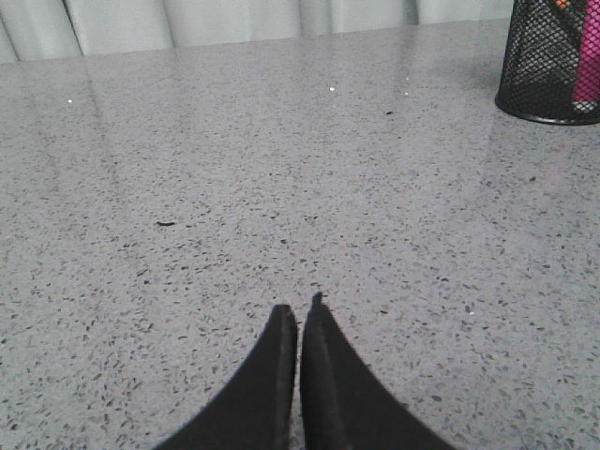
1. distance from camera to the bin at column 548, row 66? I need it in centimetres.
Approx. 31.8 cm
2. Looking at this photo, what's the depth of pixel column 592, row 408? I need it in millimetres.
Approx. 147 mm
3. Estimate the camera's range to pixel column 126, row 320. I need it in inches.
Approx. 7.5 in
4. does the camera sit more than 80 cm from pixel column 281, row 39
No
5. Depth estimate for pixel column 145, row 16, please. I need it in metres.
Approx. 0.533 m
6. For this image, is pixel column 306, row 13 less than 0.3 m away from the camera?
No
